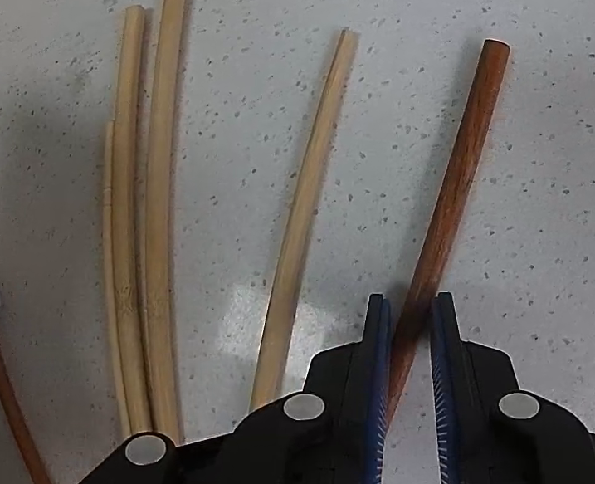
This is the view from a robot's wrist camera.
Q1. How far from the camera would you say point 2,41 is (cm)?
A1. About 19 cm

Q2. Point 197,286 is less than 6 cm from camera, true?
A2. No

Q3. Which sits closer to the camera, point 115,17 or point 403,452, in this frame?
A3. Point 403,452

Q4. Of point 104,46 and point 480,26, which has the smaller depth?
A4. Point 480,26

Q5. depth of point 381,122
In cm, please.
A5. About 14 cm

Q6. how far apart point 403,452 and point 115,17
In cm, please.
A6. About 17 cm

